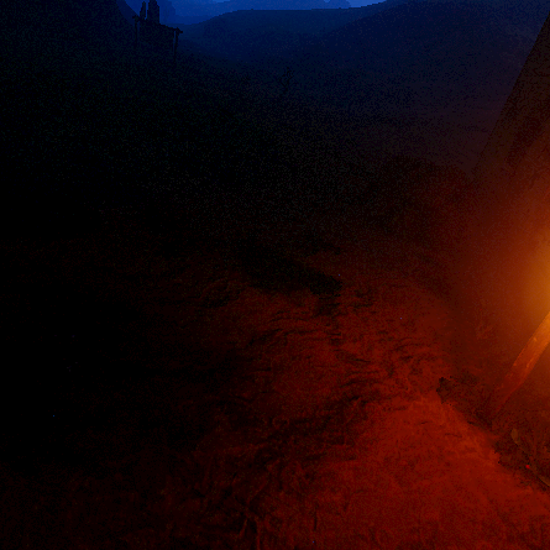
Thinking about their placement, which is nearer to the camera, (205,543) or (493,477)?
(205,543)

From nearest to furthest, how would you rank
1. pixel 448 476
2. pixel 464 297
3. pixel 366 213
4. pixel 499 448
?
1. pixel 448 476
2. pixel 499 448
3. pixel 464 297
4. pixel 366 213

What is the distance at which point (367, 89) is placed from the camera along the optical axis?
31.0 meters

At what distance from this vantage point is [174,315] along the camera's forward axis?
5.38 metres

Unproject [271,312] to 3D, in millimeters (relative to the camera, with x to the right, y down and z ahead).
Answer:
(-44, 540, 5948)

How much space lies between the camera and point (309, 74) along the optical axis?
116 feet

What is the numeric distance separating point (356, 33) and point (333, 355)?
4411cm

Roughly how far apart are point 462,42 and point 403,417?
38827 mm

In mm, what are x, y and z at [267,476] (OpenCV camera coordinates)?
(-61, 1878, 3808)

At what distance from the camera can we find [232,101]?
19.6 meters

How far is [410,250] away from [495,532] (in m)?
6.27

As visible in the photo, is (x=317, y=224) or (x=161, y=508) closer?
(x=161, y=508)

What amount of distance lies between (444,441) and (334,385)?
140 centimetres

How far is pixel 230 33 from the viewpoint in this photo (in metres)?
52.0

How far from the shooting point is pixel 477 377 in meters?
5.56

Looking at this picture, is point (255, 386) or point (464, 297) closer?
point (255, 386)

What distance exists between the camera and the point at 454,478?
4.21 metres

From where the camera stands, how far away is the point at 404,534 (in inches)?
143

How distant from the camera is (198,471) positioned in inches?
146

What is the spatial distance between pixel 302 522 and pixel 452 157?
19779 mm

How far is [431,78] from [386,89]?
427 cm

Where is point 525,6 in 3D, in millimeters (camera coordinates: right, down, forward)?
(25243, -27003, 37326)

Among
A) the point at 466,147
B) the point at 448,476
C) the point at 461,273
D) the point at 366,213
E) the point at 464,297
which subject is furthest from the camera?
the point at 466,147
